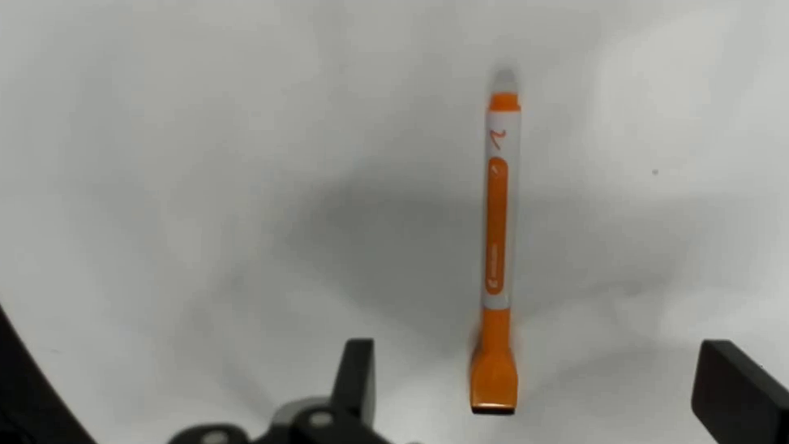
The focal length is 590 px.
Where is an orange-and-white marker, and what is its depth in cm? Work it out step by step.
Location: (497, 227)
Endpoints: (493, 414), (497, 71)
Apparent span = sqrt((497 - 493)^2 + (414 - 71)^2) = 343 px
True span ≈ 12.9 cm
Depth = focal length * true span / apparent span = 590 * 12.9 / 343 = 22.2 cm
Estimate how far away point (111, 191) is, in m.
0.216
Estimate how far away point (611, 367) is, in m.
0.235
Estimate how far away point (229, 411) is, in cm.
25.1
